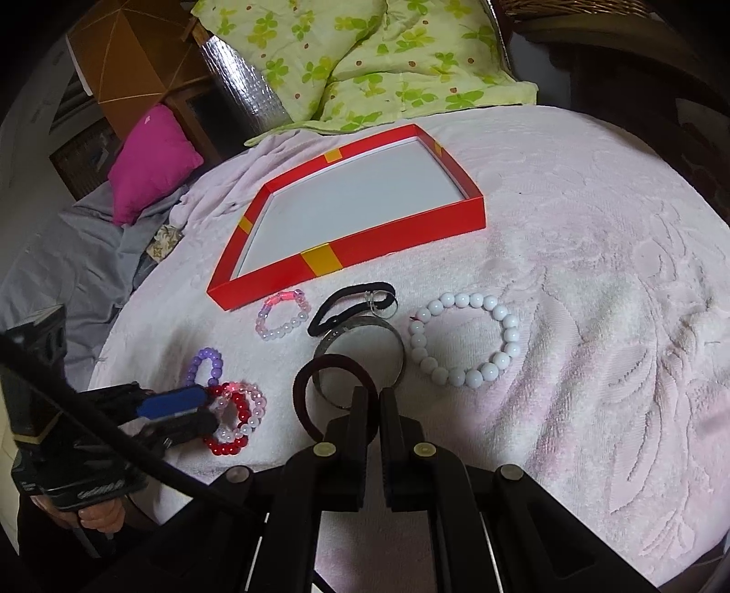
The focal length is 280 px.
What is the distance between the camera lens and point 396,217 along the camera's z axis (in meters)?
0.24

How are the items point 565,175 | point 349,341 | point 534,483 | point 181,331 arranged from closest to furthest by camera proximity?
point 534,483 → point 349,341 → point 565,175 → point 181,331

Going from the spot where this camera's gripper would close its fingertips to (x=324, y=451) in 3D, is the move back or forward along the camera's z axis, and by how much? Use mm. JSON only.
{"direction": "back", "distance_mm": 52}

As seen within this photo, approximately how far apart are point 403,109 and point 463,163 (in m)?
0.41

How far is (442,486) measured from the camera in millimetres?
63

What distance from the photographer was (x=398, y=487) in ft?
0.23

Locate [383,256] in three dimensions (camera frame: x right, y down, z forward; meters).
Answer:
(0.011, -0.052, 0.223)

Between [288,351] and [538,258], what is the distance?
0.644 feet

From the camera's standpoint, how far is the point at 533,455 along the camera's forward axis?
0.11 m

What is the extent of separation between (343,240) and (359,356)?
3.55 inches

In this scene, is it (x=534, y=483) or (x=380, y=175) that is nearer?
(x=534, y=483)

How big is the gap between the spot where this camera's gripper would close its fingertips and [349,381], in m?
0.04

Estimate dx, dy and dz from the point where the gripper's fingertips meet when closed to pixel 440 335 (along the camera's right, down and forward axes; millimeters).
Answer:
(41, -28, 34)

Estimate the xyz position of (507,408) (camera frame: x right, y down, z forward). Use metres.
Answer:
(0.069, 0.044, 0.124)

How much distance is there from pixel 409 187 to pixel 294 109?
73.4cm

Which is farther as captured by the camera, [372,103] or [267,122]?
[267,122]

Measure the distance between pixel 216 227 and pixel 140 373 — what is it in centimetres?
34.2

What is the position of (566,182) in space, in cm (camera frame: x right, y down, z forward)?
(20.5, -14.5, 21.3)

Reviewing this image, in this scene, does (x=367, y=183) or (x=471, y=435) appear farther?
(x=367, y=183)

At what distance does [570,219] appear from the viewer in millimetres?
184

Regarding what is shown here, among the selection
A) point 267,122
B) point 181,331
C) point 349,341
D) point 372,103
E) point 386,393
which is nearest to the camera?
point 386,393

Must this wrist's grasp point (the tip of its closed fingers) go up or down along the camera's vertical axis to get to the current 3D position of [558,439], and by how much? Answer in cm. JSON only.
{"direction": "down", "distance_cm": 2.1}

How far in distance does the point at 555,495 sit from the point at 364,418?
0.10m

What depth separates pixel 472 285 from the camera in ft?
0.58

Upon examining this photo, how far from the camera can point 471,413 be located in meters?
0.13

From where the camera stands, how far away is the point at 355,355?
17.8 cm

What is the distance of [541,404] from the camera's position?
0.386ft
